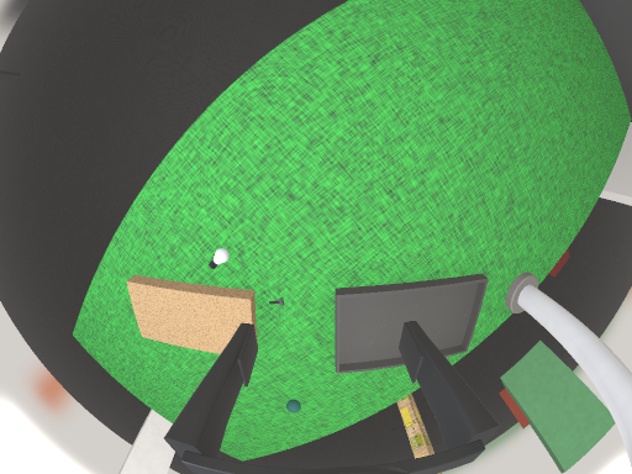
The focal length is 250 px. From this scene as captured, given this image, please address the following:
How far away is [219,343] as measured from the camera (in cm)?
36.2

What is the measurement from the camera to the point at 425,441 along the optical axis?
3.232 feet

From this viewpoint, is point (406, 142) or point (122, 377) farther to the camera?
point (122, 377)

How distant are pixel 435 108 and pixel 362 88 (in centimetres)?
11.1

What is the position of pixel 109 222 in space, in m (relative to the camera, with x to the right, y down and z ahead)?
(-1.291, -0.089, 1.159)

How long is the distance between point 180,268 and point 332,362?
312 millimetres

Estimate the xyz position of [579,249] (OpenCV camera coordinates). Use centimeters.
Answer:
(236.4, 11.6, 129.7)

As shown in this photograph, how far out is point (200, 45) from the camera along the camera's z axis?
91.2cm

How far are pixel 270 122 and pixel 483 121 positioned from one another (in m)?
0.33

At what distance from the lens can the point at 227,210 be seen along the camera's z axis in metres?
0.33

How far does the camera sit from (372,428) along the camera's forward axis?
1.72 meters

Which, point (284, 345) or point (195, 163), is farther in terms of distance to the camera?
point (284, 345)

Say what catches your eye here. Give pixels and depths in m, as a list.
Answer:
- bulb (219, 258): 0.329 m
- ball (293, 406): 0.417 m
- tray (386, 315): 0.382 m
- box (190, 312): 0.345 m

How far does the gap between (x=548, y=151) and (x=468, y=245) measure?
27.5 centimetres

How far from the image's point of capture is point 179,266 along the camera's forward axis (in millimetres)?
354

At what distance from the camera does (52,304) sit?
4.418ft

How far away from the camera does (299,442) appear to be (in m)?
0.51
